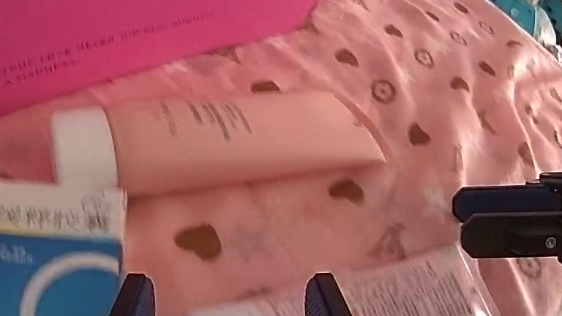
If you ran np.flipud on the photo, which side would the peach tube at (145, 148) appear on, right or left?
Left.
Is the white tube at (433, 303) most distant from the left or right edge of the photo?
Left.
If the robot finishes with the peach tube at (145, 148) and moves on to the white tube at (433, 303), is its sideways motion in the image to the left or right?
Right.
